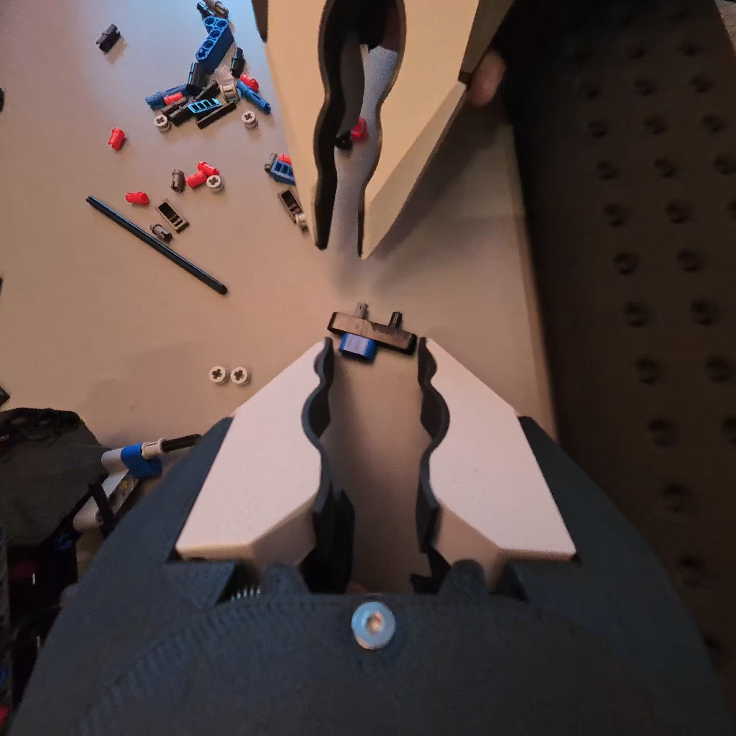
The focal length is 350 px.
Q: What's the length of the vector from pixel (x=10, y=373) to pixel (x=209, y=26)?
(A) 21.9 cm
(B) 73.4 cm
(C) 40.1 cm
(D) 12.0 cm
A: A
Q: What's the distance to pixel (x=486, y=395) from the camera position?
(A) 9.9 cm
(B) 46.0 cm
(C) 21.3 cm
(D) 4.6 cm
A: A
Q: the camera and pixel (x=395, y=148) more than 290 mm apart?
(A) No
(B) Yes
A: A
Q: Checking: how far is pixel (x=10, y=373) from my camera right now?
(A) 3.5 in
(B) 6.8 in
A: B
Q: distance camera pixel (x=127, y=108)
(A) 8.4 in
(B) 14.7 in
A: A
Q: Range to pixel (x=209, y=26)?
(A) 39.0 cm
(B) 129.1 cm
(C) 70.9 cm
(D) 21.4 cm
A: D
